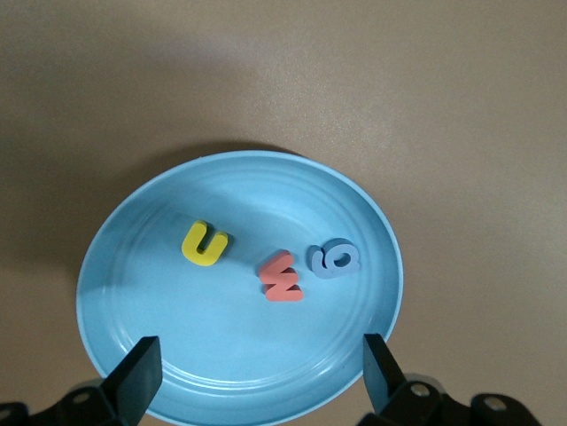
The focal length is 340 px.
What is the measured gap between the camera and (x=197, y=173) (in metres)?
0.183

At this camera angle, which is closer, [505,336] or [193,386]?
[193,386]

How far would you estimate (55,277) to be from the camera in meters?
0.205

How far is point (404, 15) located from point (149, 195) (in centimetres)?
17.3

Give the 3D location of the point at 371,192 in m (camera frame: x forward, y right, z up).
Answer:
(0.224, 0.056, 0.015)

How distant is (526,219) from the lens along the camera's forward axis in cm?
25.3

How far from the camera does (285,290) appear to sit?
22.9 centimetres

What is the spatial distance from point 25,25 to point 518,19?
0.269 m

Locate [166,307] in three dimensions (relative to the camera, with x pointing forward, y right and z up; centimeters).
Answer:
(21.9, -7.6, -6.0)

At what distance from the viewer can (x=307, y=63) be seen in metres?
0.191

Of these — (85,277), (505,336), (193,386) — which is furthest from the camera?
(505,336)

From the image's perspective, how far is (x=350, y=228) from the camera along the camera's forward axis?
0.221 m

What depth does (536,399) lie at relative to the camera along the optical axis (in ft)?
1.058

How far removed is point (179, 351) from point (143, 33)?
193 mm

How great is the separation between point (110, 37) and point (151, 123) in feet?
0.147

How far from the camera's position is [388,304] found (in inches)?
9.11

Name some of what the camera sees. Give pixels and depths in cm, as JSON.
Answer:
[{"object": "blue letter", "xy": [335, 259], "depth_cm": 22.8}, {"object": "red-pink letter", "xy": [283, 278], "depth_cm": 22.5}, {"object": "yellow letter", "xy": [205, 258], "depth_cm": 20.5}]

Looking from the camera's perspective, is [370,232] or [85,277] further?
[370,232]
